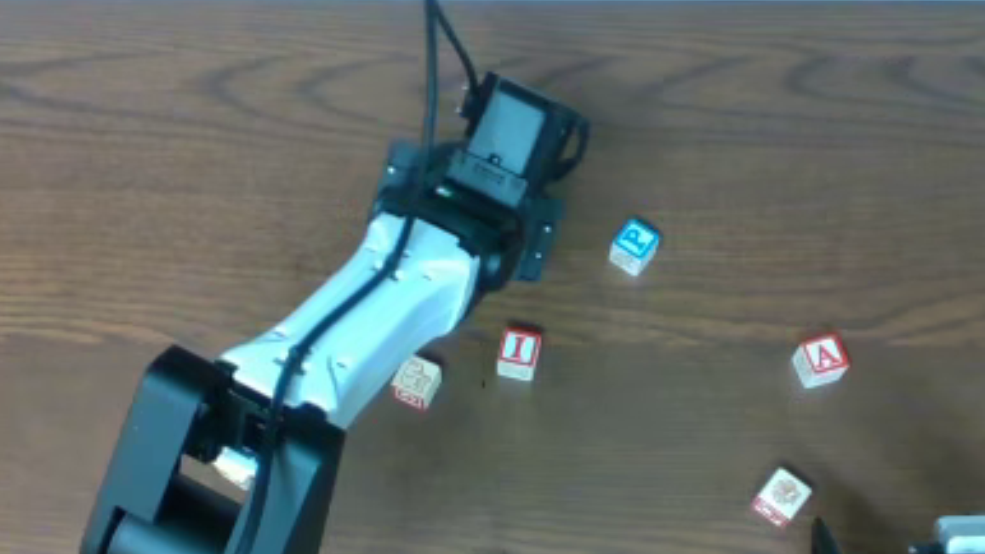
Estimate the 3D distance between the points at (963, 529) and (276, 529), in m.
0.49
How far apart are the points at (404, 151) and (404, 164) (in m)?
0.009
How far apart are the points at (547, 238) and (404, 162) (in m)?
0.12
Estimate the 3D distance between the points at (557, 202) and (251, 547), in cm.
44.9
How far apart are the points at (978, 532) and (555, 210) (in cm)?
37.3
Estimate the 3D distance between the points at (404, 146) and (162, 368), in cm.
38.1
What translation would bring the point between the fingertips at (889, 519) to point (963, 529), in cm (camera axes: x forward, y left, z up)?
-0.3, -4.9, -0.7
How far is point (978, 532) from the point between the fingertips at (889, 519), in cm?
5.6
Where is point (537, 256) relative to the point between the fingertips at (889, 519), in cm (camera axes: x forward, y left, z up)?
9.8, 23.3, 18.9
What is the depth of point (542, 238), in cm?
87.4
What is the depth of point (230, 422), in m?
0.54
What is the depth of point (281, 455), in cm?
50.0
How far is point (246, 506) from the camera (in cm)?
50.8
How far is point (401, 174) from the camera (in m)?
0.85
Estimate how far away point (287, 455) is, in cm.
50.0
